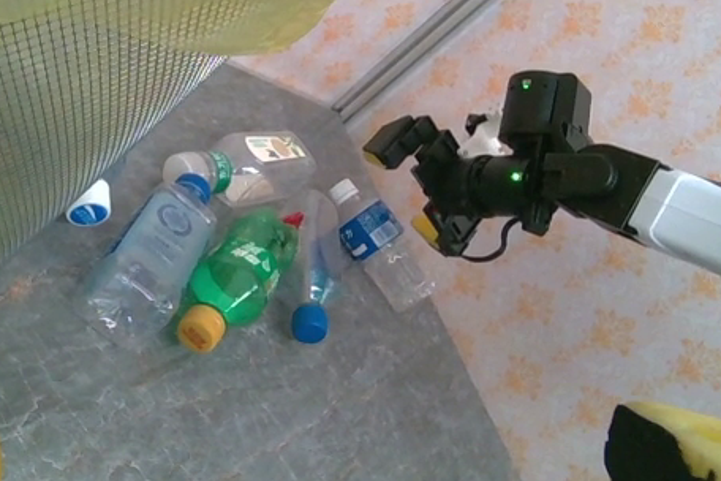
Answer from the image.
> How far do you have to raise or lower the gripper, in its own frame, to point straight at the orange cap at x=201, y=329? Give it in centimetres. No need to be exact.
down 19 cm
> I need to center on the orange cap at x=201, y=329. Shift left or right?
left
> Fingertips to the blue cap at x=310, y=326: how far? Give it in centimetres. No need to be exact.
roughly 44 cm
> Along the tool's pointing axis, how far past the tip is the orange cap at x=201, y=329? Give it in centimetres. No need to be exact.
roughly 28 cm
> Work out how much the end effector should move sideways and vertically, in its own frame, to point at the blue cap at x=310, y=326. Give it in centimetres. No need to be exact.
right 1 cm, down 25 cm
